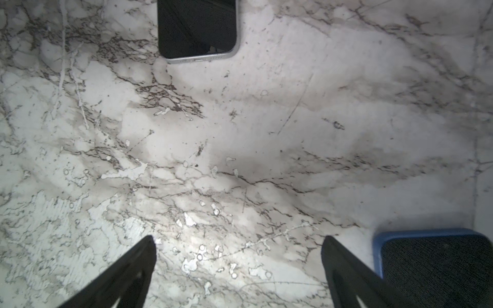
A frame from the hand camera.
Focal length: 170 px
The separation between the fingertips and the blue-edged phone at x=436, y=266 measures 6 inches.
